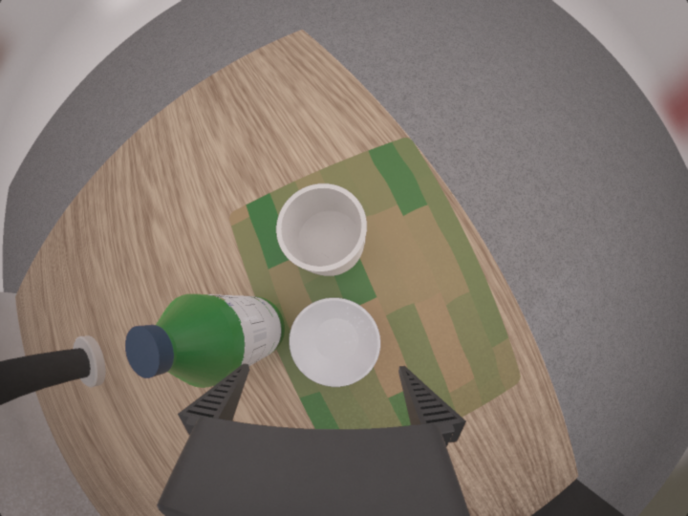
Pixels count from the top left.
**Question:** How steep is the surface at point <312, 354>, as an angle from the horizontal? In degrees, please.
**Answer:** 37 degrees

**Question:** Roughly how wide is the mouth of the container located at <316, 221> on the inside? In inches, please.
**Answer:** 2.8 inches

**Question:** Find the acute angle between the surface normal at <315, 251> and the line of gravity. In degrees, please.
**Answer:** 0 degrees

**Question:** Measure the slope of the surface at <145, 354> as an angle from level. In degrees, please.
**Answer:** 0 degrees

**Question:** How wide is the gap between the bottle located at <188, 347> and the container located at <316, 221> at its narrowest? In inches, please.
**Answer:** 2.1 inches

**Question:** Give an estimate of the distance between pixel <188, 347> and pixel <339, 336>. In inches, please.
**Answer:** 6.6 inches

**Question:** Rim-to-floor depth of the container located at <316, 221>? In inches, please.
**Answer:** 2.4 inches

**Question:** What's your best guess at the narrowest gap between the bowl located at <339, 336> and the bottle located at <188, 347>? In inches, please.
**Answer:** 0.5 inches

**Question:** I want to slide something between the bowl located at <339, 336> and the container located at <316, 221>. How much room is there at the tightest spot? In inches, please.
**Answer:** 0.9 inches

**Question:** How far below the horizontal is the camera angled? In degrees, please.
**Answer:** 81 degrees

